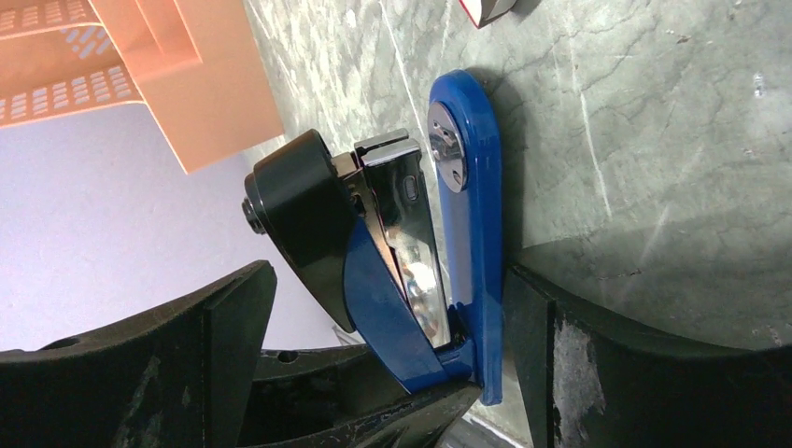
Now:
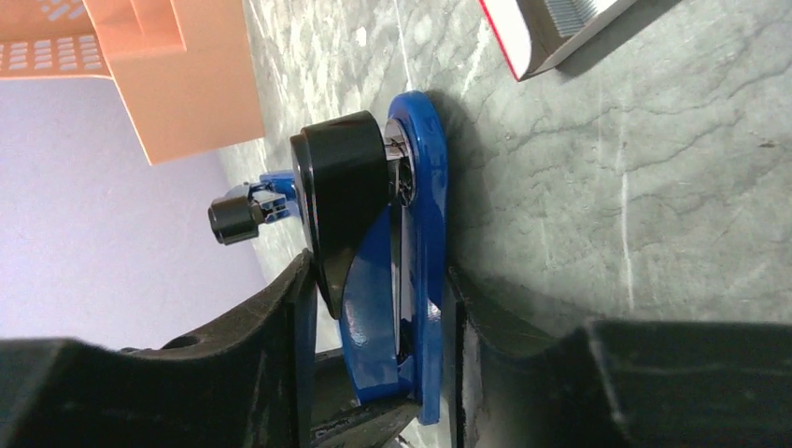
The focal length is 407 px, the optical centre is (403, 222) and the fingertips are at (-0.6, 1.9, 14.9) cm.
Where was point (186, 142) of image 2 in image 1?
[215, 148]
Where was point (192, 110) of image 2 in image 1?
[216, 117]
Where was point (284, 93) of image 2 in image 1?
[294, 87]
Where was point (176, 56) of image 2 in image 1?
[194, 69]
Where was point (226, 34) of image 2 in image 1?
[235, 41]
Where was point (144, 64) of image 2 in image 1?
[168, 82]
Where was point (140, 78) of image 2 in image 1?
[167, 96]
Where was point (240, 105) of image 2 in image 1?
[257, 106]
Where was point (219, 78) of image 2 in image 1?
[236, 84]
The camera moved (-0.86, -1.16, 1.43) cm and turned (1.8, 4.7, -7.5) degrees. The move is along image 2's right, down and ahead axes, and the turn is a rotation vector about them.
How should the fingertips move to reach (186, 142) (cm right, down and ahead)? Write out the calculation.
Same point in image 1: (215, 148)
Lens distortion: small
With the camera's turn undone = (215, 148) rotated by (-1.8, -4.7, 7.5) degrees = (185, 131)
Parallax in y = 131 - 142 = -11 px
Pixels from centre = 131 - 222 = -91 px
Depth = (focal length * move down - pixels from centre * move ahead) / parallax = (407 * (-1.16) - (-91) * 1.43) / (-11) = (-472.12 - (-130.13)) / (-11) = -341.99 / (-11) = 31.1 cm
Right of the camera ≈ -16.8 cm
Down from the camera ≈ -6.2 cm
From the fingertips = (right, down, depth) - fingertips = (-16.8, -6.2, 31.1) - (-0.6, 1.9, 14.9) = (-16.2, -8.1, 16.2) cm
Between the fingers? no
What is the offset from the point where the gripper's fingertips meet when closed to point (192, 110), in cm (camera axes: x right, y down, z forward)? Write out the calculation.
Same point in image 1: (216, 117)
Lens distortion: small
With the camera's turn undone = (216, 117) rotated by (-1.8, -4.7, 7.5) degrees = (191, 100)
Parallax in y = 100 - 110 = -10 px
Pixels from centre = 100 - 222 = -122 px
Depth = (focal length * move down - pixels from centre * move ahead) / parallax = (407 * (-1.16) - (-122) * 1.43) / (-10) = (-472.12 - (-174.46)) / (-10) = -297.66 / (-10) = 29.8 cm
Right of the camera ≈ -15.6 cm
Down from the camera ≈ -8.3 cm
From the fingertips = (right, down, depth) - fingertips = (-15.6, -8.3, 29.8) - (-0.6, 1.9, 14.9) = (-15.0, -10.2, 14.9) cm
Between the fingers? no
